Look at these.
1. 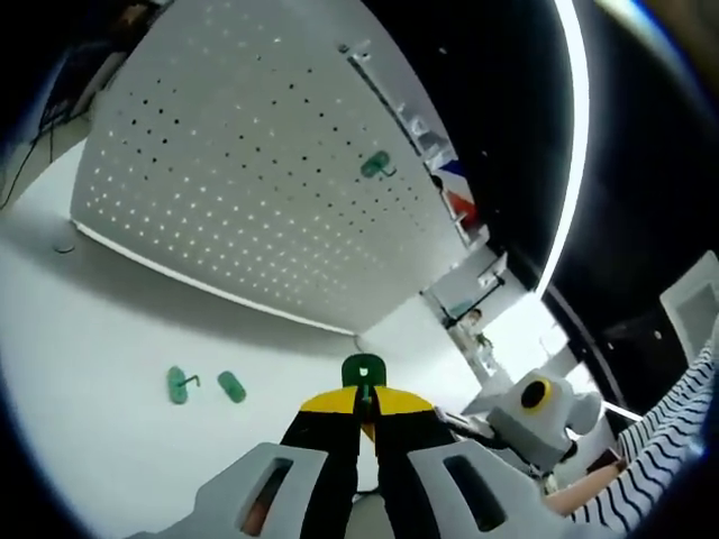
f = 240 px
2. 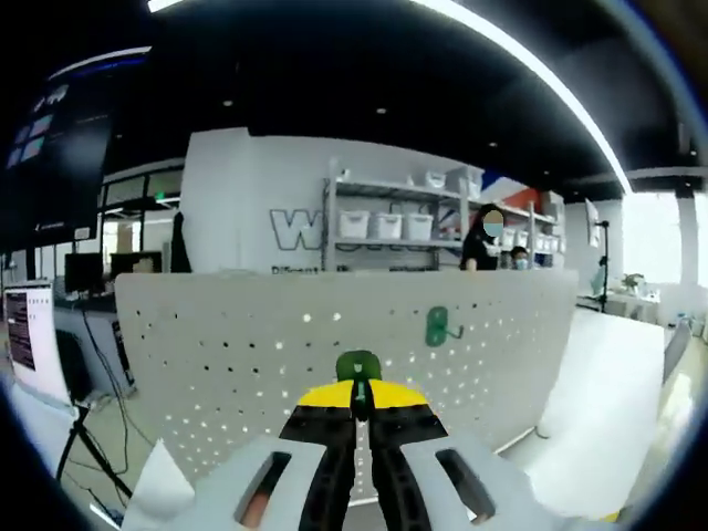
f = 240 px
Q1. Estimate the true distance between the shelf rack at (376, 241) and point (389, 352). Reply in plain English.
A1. ~205.9 cm

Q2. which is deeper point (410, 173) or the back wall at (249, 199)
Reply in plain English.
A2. I'd go with point (410, 173).

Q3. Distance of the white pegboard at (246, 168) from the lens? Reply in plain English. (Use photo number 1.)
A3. Roughly 23.5 cm.

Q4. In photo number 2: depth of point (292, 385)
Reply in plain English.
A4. About 20.0 cm from the camera.

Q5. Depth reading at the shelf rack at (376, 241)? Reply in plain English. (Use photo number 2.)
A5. Somewhere near 224.2 cm.

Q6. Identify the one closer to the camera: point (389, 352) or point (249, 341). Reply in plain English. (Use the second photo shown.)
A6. I'd say point (249, 341).

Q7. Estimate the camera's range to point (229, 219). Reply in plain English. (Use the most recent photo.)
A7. Approximately 222.2 cm.

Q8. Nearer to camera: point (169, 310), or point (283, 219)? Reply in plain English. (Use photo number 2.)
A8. Point (169, 310) is closer.

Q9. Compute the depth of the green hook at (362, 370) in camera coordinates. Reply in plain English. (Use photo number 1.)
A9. Its depth is about 11.8 cm.

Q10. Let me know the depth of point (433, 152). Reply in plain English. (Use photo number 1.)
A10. I'd estimate 252.8 cm.

